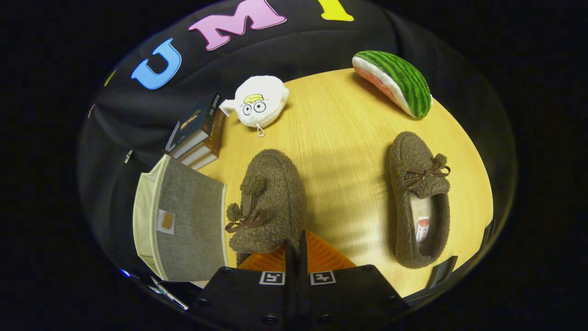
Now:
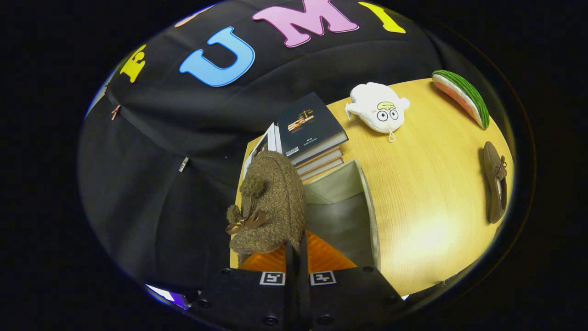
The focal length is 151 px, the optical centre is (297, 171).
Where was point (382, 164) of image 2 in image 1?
[244, 160]
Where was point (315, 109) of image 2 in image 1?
[203, 108]
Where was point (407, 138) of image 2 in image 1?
[280, 131]
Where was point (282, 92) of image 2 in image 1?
[200, 91]
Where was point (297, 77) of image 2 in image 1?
[213, 76]
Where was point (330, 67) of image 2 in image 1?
[243, 64]
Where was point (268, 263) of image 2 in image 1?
on the gripper
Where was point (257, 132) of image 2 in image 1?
hidden
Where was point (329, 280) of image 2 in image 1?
on the gripper
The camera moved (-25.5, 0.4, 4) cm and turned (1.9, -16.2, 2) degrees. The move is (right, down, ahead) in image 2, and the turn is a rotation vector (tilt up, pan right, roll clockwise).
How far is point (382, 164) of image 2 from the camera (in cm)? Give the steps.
Same point in image 1: (244, 160)
Lens distortion: too large to triangulate
Estimated depth ≈ 35.6 cm
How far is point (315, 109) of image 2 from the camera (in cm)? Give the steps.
Same point in image 1: (203, 108)
Lens distortion: too large to triangulate
Estimated depth ≈ 42.0 cm
